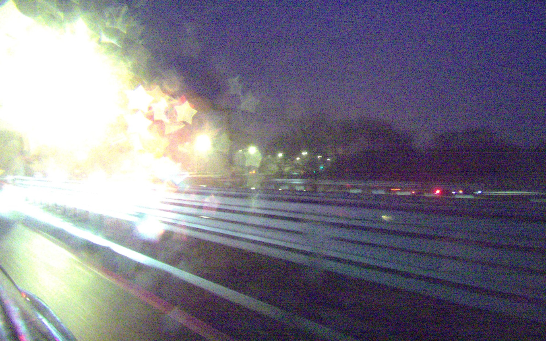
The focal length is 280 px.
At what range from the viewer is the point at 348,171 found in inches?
1246

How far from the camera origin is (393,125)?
3001 cm

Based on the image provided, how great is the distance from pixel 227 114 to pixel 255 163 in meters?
17.2

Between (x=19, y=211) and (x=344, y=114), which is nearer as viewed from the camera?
(x=19, y=211)

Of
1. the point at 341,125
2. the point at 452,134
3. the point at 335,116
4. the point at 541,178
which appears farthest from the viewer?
the point at 452,134

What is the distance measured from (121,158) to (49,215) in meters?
78.3

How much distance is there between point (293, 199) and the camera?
1342 centimetres

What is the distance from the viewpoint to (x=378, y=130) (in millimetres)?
30324

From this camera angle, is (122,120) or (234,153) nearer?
(122,120)

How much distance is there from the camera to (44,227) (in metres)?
7.42

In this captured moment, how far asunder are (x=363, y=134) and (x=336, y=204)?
2362 centimetres

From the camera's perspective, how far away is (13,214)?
1002 centimetres

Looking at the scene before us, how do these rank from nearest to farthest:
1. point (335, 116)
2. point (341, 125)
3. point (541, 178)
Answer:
point (541, 178) → point (341, 125) → point (335, 116)

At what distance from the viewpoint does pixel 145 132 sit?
4005 cm

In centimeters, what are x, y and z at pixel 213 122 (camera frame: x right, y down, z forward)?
(-460, -386, 2379)

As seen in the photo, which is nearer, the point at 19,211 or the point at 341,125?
the point at 19,211

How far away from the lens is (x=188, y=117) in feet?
75.0

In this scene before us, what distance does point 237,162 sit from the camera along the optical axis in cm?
2576

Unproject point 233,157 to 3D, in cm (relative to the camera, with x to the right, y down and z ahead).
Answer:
(-321, -108, 2608)

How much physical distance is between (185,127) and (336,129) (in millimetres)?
16338

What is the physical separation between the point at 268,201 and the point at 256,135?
3012cm

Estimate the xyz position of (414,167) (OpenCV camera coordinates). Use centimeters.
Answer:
(1638, -23, 3193)

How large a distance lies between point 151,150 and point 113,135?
46.5 metres
